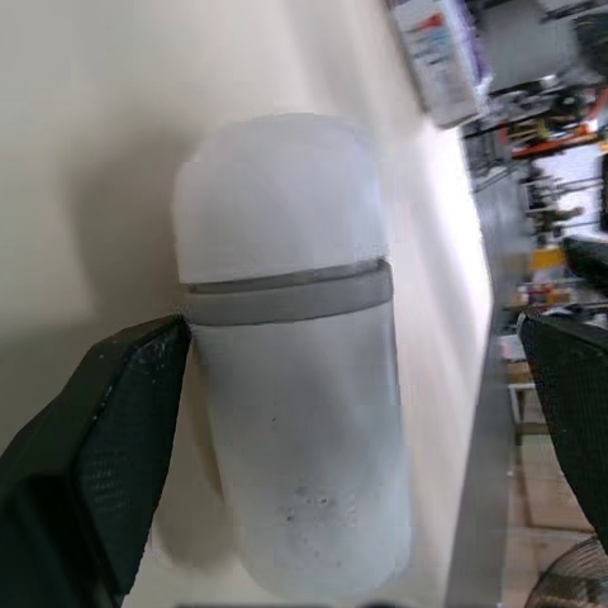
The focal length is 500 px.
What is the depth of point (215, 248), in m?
0.089
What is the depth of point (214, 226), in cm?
8.9
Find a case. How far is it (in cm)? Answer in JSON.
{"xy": [290, 369], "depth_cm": 8.8}
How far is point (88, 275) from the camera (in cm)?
10.0
